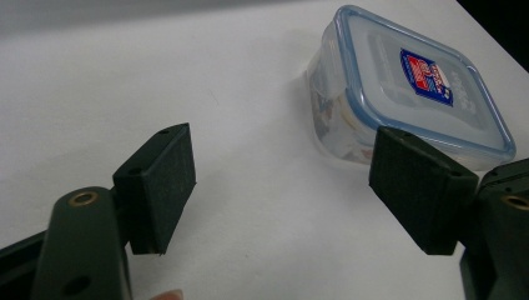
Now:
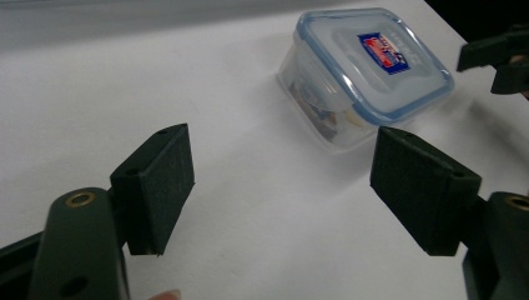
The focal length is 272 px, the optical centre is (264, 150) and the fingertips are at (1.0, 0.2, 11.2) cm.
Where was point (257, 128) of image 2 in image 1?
[270, 125]
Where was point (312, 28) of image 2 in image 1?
[350, 20]
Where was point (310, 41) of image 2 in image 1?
[339, 28]
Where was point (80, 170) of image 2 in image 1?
[96, 163]
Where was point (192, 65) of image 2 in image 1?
[212, 53]
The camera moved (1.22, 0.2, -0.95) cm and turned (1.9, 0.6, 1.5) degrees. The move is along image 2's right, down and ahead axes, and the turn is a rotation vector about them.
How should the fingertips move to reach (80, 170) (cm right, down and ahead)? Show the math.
In image 1: (96, 163)
Lens distortion: small, but the point shifts too little to triangulate reliably
Depth ≈ 12.7 cm
Right of the camera = (x - centre x) × depth / focal length = (80 - 264) × 12.7 / 272 = -8.6 cm
Down from the camera = (y - centre y) × depth / focal length = (170 - 150) × 12.7 / 272 = 0.9 cm
From the fingertips = (right, down, depth) - fingertips = (-8.6, 0.9, 12.7) - (1.0, 0.2, 11.2) = (-9.6, 0.7, 1.5) cm
Between the fingers? no
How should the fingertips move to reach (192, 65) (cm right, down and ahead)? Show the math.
In image 1: (212, 53)
Lens distortion: small
Without the rotation = (212, 53) rotated by (-1.9, -0.6, -1.5) degrees = (207, 64)
Parallax in x = 207 - 192 = 15 px
Pixels from centre = 207 - 264 = -57 px
Depth = (focal length × move right - pixels from centre × move ahead) / parallax = (272 × 1.22 - (-57) × (-0.95)) / 15 = (331.84 - 54.15) / 15 = 277.69 / 15 = 18.5 cm
Right of the camera = (x - centre x) × depth / focal length = (192 - 264) × 18.5 / 272 = -4.9 cm
Down from the camera = (y - centre y) × depth / focal length = (65 - 150) × 18.5 / 272 = -5.8 cm
From the fingertips = (right, down, depth) - fingertips = (-4.9, -5.8, 18.5) - (1.0, 0.2, 11.2) = (-5.9, -6.0, 7.3) cm
Between the fingers? no
